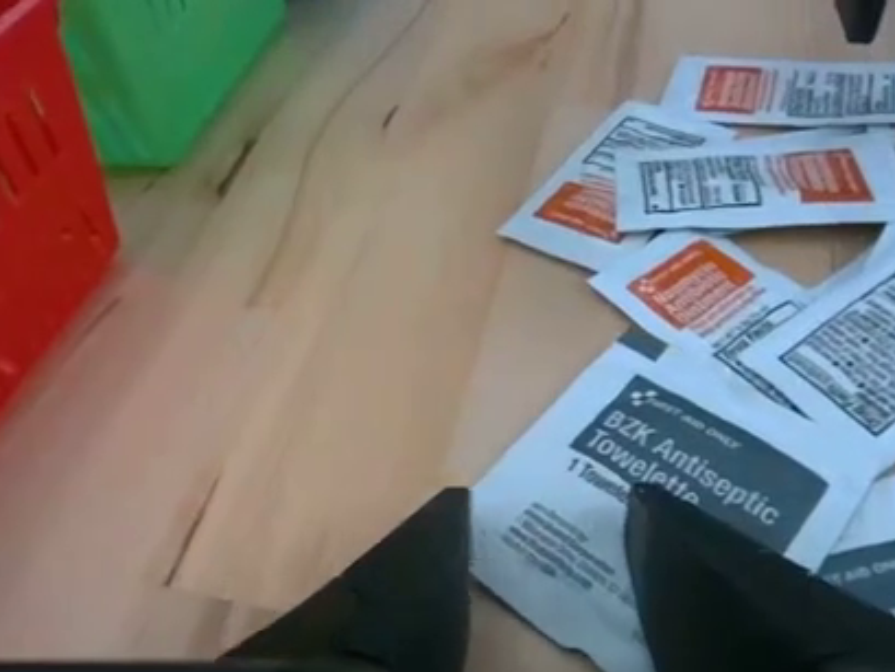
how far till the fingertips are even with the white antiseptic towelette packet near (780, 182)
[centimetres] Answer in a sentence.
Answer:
Depth-wise, along the approach, the white antiseptic towelette packet near (780, 182) lies in front of the fingers by 5.4 centimetres.
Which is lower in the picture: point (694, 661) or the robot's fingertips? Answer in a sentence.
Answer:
Point (694, 661) is lower in the picture.
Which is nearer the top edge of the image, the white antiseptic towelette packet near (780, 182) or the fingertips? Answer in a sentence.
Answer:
The white antiseptic towelette packet near (780, 182) is nearer the top of the image than the fingertips.
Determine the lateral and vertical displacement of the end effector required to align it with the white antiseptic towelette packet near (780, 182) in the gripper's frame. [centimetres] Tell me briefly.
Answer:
Shift 4.9 centimetres right and 4.8 centimetres up.
